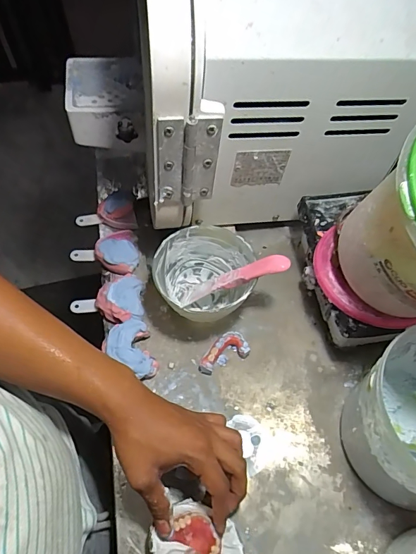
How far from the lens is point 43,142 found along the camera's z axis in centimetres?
185.7

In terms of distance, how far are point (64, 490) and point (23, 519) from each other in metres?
0.056

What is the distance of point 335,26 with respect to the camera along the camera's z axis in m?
0.384

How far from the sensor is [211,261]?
55.9 centimetres

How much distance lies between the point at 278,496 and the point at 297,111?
42.8cm

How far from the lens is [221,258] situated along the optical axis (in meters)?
0.548

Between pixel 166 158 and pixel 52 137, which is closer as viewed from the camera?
pixel 166 158

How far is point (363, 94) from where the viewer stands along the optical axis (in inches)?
16.92

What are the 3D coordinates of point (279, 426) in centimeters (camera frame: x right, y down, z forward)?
(8.6, 18.1, 47.6)

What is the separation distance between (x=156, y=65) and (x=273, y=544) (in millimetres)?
482

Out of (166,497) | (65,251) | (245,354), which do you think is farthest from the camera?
(65,251)

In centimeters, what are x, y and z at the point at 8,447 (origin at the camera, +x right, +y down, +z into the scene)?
(-14.6, 12.4, 28.8)

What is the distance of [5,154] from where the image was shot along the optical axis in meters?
1.923

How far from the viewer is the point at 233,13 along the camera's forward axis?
1.203ft

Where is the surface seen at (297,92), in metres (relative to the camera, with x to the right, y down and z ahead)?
(0.095, -0.195, 0.418)

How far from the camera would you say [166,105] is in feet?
1.189

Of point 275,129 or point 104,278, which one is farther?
point 104,278

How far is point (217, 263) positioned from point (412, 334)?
0.265 meters

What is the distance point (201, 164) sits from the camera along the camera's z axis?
0.427m

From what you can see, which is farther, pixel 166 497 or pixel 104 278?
pixel 104 278

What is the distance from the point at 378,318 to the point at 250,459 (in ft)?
0.707

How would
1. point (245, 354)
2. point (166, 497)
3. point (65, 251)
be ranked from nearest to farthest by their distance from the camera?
1. point (166, 497)
2. point (245, 354)
3. point (65, 251)

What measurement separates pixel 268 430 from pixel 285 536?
0.106m
